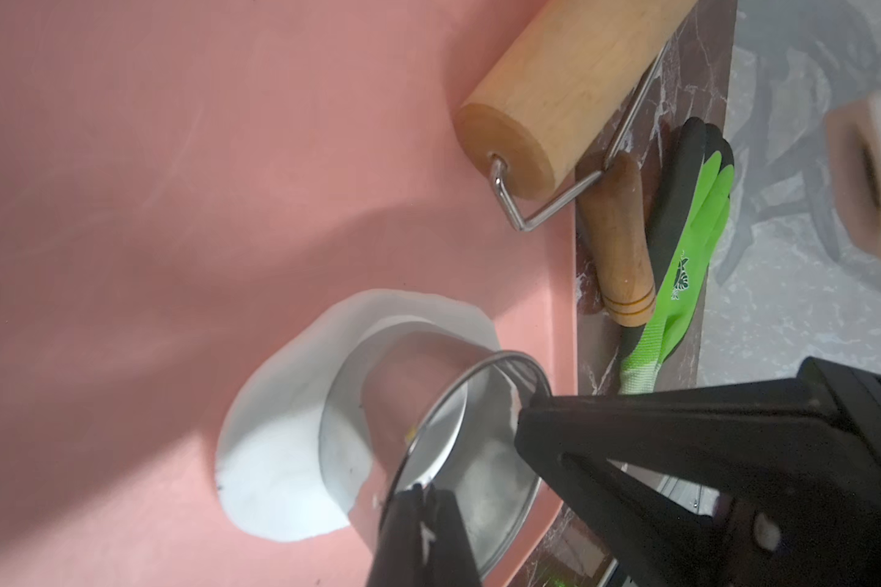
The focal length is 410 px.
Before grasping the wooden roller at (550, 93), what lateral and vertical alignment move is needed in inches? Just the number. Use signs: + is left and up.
[-1.5, 3.1]

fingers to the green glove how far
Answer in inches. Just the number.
12.0

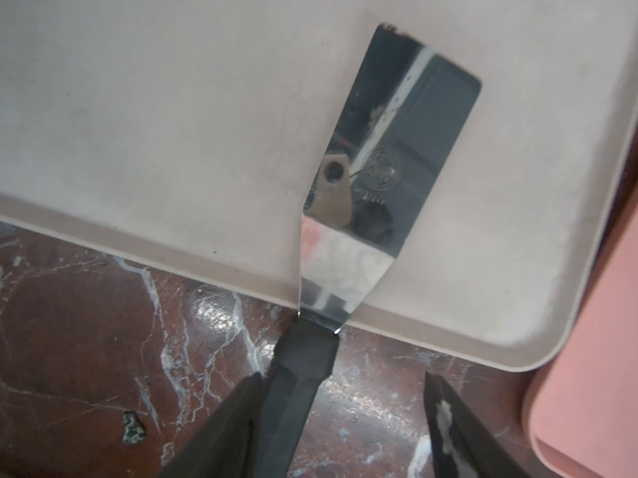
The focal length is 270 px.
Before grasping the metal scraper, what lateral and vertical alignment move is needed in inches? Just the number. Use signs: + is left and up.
[-1.5, 3.3]

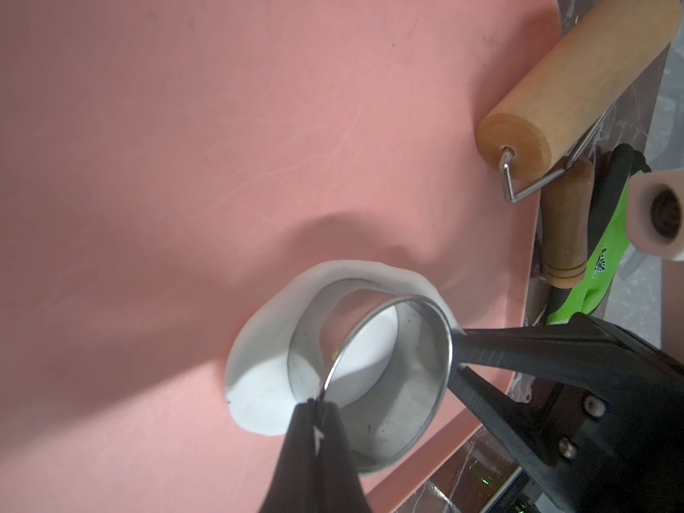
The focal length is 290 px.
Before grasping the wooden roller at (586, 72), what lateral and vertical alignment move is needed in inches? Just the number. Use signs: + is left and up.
[-5.0, 3.9]

